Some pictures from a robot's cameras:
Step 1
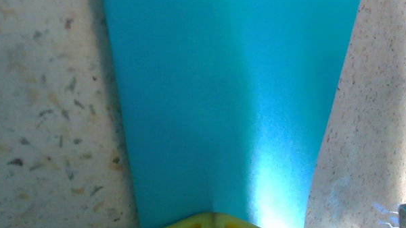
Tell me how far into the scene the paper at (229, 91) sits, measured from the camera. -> 9.4 centimeters
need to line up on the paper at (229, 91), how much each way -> 0.6 centimeters to the right, then 4.3 centimeters up
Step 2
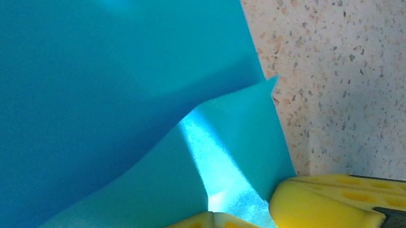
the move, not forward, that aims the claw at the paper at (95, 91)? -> 3.1 centimeters to the left, then 5.1 centimeters up
